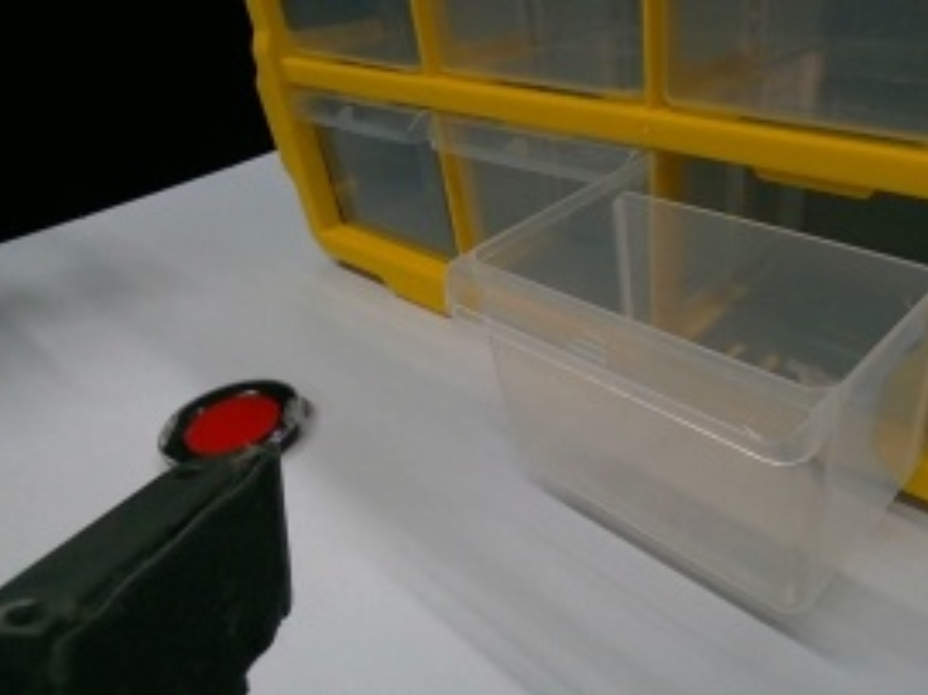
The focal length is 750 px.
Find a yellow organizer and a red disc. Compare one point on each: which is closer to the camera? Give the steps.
Yellow organizer: at (669, 77), depth: about 25.0 cm
Red disc: at (241, 419), depth: about 32.9 cm
Depths: 25.0 < 32.9
Closer to the camera: yellow organizer
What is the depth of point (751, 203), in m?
0.256
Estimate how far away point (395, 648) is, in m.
0.233
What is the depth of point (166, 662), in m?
0.067
